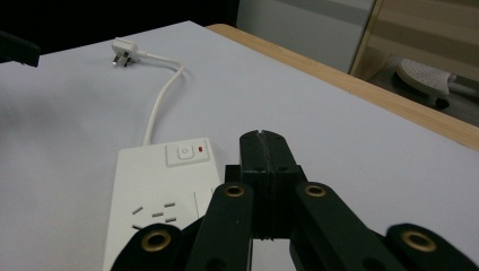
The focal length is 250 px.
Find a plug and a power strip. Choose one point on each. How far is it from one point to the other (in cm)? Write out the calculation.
Plug: pixel (129, 53), depth: about 38.2 cm
Power strip: pixel (166, 177), depth: about 20.1 cm
Offset in the image plane: about 19.7 cm
Depth offset = 38.2 - 20.1 = 18.1 cm
Straight-line distance = sqrt(offset in the image plane^2 + depth offset^2) = sqrt(19.7^2 + 18.1^2) = 26.8 cm
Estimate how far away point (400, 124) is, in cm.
30.6
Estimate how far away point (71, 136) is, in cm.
26.9
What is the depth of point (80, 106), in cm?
30.9
